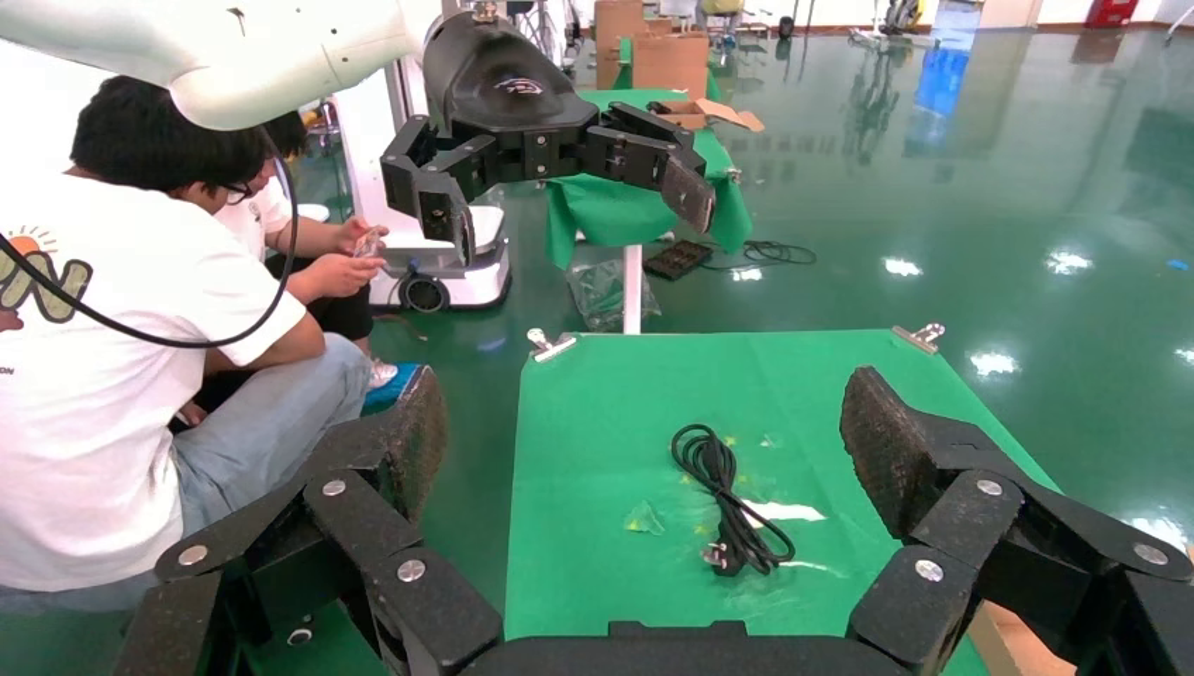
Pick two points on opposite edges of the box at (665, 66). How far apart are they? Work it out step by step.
True size: about 29.2 cm
Edge pixels: (634, 66), (707, 66)
Apparent size = 707 - 634 = 73 px
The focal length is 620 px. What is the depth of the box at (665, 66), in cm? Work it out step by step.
Distance from the camera = focal length * true size / apparent size = 620 * 29.2 / 73 = 248.0 cm
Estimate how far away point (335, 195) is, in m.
3.20
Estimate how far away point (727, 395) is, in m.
0.79
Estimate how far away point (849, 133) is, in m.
3.90
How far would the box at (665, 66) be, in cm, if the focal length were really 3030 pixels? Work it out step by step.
Distance from the camera = focal length * true size / apparent size = 3030 * 29.2 / 73 = 1212.0 cm
